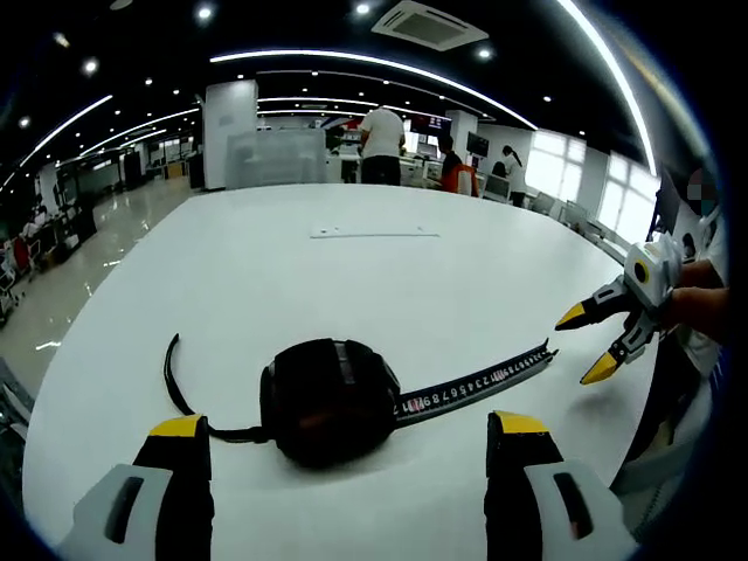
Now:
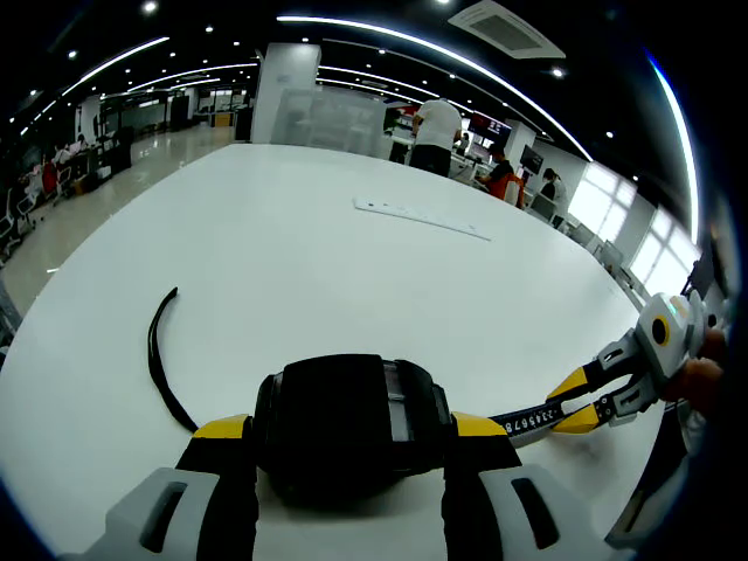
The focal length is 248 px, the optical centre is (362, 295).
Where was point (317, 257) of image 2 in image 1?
[288, 286]
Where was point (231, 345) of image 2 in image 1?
[235, 368]
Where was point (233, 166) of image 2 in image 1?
[197, 219]
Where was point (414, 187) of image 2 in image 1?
[364, 203]
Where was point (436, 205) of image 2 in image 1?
[386, 215]
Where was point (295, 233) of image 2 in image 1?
[265, 269]
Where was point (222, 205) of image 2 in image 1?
[198, 257]
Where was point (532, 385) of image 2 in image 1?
[496, 348]
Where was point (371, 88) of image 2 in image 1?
[311, 111]
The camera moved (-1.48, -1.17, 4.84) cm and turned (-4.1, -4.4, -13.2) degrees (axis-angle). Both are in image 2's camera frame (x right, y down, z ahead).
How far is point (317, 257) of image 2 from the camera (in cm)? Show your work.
Match in image 1: (288, 286)
Lens distortion: small
Without the rotation = (288, 286) rotated by (4.1, 4.4, 13.2) degrees = (314, 254)
Shift in x = 314 - 317 = -3 px, too small to triangulate
Depth: about 26.7 cm
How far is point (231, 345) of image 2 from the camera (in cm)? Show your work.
Match in image 1: (235, 368)
Lens distortion: too large to triangulate
Depth: about 16.6 cm
